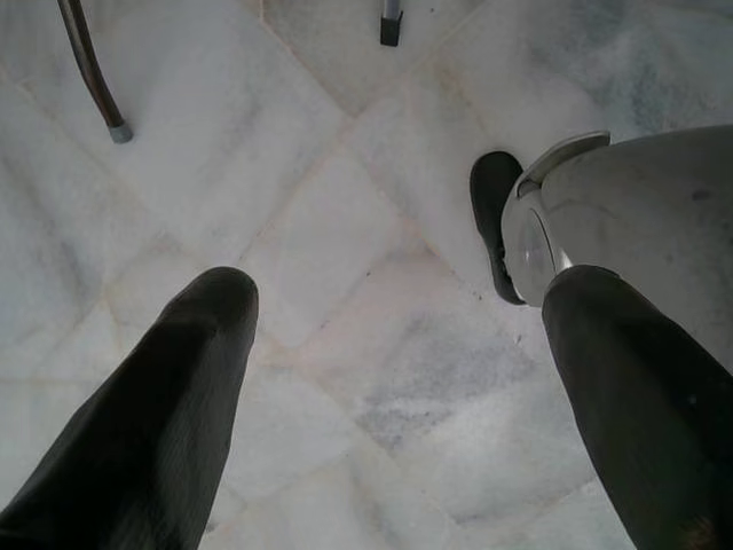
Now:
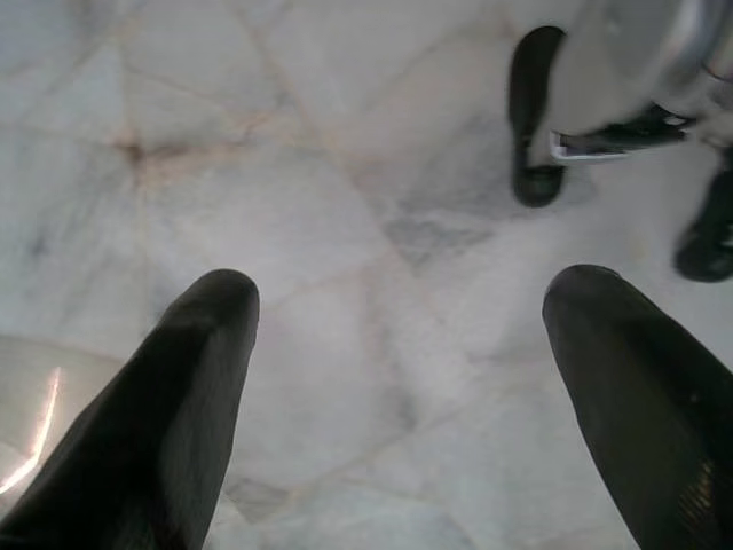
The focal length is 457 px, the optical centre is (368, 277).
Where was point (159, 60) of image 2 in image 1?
[142, 312]
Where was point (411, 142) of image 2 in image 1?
[365, 349]
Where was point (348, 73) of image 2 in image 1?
[301, 303]
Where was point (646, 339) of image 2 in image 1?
on the gripper
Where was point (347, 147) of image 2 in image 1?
[312, 360]
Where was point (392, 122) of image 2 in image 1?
[345, 335]
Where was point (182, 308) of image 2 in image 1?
on the gripper
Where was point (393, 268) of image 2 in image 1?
[372, 453]
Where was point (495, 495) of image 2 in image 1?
out of view
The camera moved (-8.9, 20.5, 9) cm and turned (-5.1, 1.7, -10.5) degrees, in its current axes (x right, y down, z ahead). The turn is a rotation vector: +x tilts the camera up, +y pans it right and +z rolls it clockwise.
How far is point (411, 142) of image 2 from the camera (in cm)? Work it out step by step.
In image 1: (365, 349)
Lens distortion: small
With the camera's turn undone = (365, 349) rotated by (5.1, -1.7, 10.5) degrees = (342, 305)
Shift in y = 305 - 142 = 163 px
Pixels from centre = 305 - 277 = 28 px
Depth = (focal length * move down - pixels from centre * move ahead) / shift = (457 * 20.5 - 28 * 9) / 163 = (9368.5 - 252) / 163 = 9116.5 / 163 = 55.9 cm
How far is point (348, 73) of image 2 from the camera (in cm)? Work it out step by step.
In image 1: (301, 303)
Lens distortion: small
With the camera's turn undone = (301, 303) rotated by (5.1, -1.7, 10.5) degrees = (287, 249)
Shift in y = 249 - 73 = 176 px
Pixels from centre = 249 - 277 = -28 px
Depth = (focal length * move down - pixels from centre * move ahead) / shift = (457 * 20.5 - (-28) * 9) / 176 = (9368.5 - (-252)) / 176 = 9620.5 / 176 = 54.7 cm
